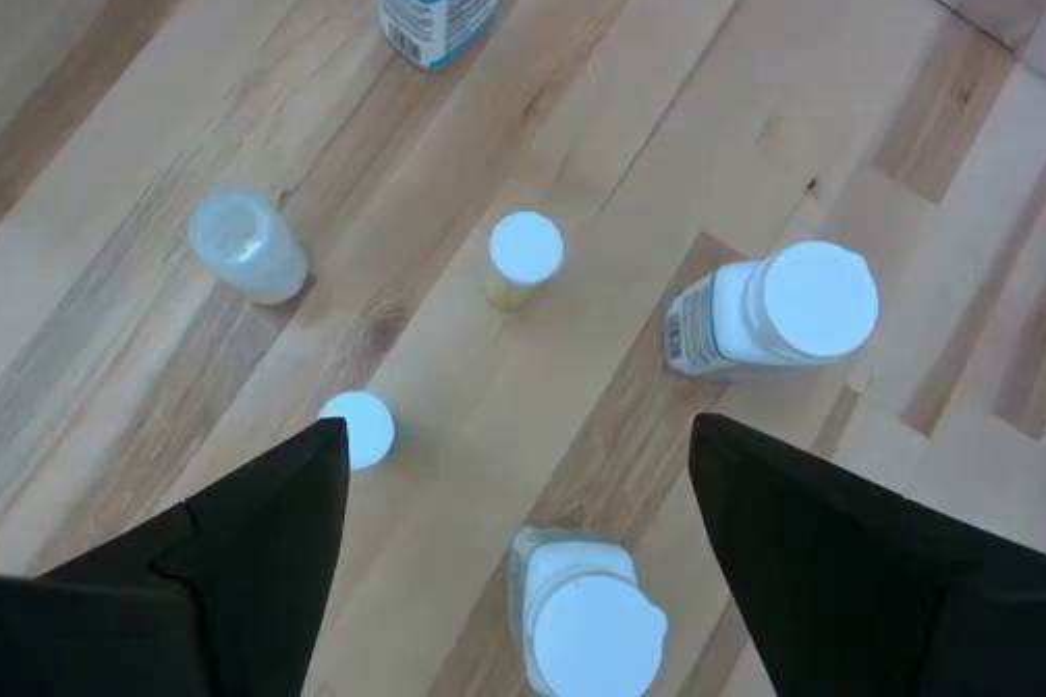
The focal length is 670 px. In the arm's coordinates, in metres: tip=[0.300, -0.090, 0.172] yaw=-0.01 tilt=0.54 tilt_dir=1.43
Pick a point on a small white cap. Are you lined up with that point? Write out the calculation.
Small white cap: at (372, 428)
Where the gripper would land: (450, 456)
Gap right in the image ≈ -0.030 m
Gap up in the image ≈ 0.009 m
Image right, in the arm's axes = (cos(yaw), sin(yaw)) = (cos(-0.01), sin(-0.01)) = (1.000, -0.010)
Image up, in the arm's axes = (-sin(yaw), cos(yaw)) = (0.010, 1.000)
Move = gap right × image right + gap up × image up = -0.030 × (1.000, -0.010) + 0.009 × (0.010, 1.000) = (-0.030, 0.009) m
Goal = tip + move = (0.300, -0.090) + (-0.030, 0.009) = (0.270, -0.081) m
Length of the move = √((-0.030)² + 0.009²) = 0.031 m
Lined up (within 0.02 m)? 0.031 ≥ 0.02, so no
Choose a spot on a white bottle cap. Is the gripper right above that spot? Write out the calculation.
White bottle cap: at (598, 633)
Where the gripper would land: (450, 456)
Gap right in the image ≈ 0.039 m
Gap up in the image ≈ -0.052 m
Image right, in the arm's axes = (cos(yaw), sin(yaw)) = (cos(-0.01), sin(-0.01)) = (1.000, -0.010)
Image up, in the arm's axes = (-sin(yaw), cos(yaw)) = (0.010, 1.000)
Move = gap right × image right + gap up × image up = 0.039 × (1.000, -0.010) + (-0.052) × (0.010, 1.000) = (0.038, -0.052) m
Goal = tip + move = (0.300, -0.090) + (0.038, -0.052) = (0.338, -0.142) m
Length of the move = √(0.038² + (-0.052)²) = 0.064 m
Lined up (within 0.02 m)? 0.064 ≥ 0.02, so no
